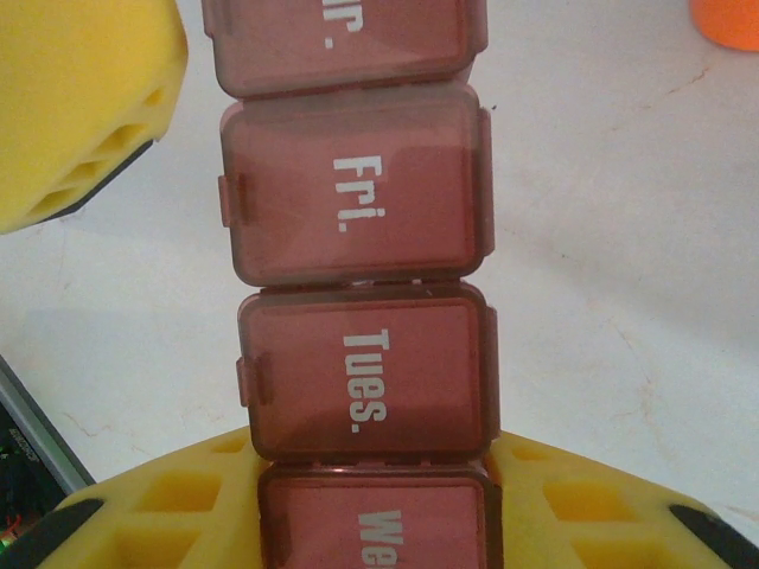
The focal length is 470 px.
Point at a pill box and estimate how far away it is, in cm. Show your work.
Pixel: (359, 184)
Opposite edges: (221, 190), (491, 178)
Span in the image = sqrt((491 - 221)^2 + (190 - 178)^2) = 270 px
Physical span ≈ 4.0 cm
Depth = focal length * physical span / span in the image = 470 * 4.0 / 270 = 7.0 cm
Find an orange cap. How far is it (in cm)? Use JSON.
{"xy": [728, 23], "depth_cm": 15.3}
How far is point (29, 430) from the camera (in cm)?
35.7
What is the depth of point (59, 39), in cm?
7.6
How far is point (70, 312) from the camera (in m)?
0.356
